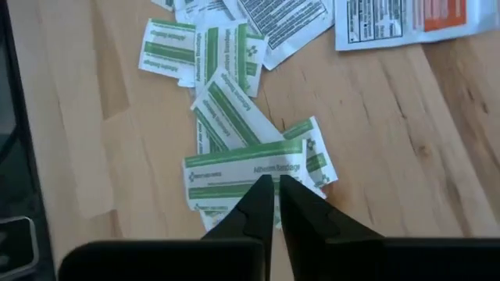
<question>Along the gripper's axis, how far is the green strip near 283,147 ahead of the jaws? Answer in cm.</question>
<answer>approx. 3.1 centimeters</answer>
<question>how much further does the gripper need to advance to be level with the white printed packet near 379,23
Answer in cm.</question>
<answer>approx. 3.6 centimeters</answer>
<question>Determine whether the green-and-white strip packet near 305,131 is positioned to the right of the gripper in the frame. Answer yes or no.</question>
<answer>yes</answer>
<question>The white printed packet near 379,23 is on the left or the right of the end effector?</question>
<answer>right</answer>
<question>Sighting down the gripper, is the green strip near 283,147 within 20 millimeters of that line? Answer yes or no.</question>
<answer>yes</answer>
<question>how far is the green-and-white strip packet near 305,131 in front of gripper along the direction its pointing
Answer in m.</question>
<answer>approx. 0.032 meters</answer>
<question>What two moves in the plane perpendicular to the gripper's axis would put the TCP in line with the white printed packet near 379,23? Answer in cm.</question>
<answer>right by 4.9 centimeters, then up by 6.6 centimeters</answer>
